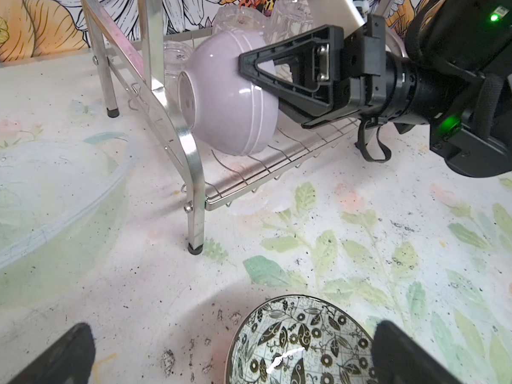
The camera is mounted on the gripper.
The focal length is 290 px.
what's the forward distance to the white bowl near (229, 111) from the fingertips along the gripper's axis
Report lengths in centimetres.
17.9
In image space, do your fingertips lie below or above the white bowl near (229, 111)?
Below.
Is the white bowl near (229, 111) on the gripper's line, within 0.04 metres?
Yes.
